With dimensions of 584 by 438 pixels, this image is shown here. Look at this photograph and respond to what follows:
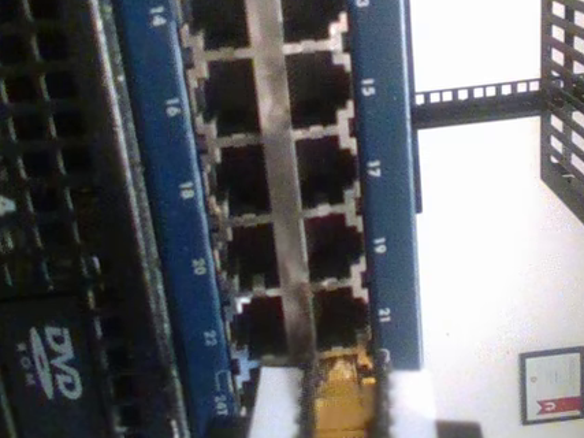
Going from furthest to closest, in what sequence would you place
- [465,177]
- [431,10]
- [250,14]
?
[465,177], [431,10], [250,14]

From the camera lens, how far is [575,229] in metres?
2.825

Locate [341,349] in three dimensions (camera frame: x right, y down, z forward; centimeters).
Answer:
(0.9, 2.4, 15.3)

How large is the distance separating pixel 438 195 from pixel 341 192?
2743mm

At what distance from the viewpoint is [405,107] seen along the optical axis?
0.447 ft

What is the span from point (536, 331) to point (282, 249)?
9.778 ft

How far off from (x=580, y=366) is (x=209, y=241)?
3112 millimetres

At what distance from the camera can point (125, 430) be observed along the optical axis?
144 millimetres

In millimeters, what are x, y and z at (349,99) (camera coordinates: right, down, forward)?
(9, -20, 136)

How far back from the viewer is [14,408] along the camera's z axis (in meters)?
0.141

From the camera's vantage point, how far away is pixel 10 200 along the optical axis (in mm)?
128

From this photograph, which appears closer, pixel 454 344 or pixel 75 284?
pixel 75 284

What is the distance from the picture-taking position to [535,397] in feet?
10.066

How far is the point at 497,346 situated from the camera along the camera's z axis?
2.997 meters

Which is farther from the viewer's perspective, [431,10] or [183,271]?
[431,10]

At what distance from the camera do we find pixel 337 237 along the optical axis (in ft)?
0.480

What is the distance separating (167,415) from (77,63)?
6.1 centimetres

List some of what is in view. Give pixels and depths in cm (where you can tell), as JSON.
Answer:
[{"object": "switch", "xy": [383, 86], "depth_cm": 13.5}, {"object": "cable", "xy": [339, 430]}]
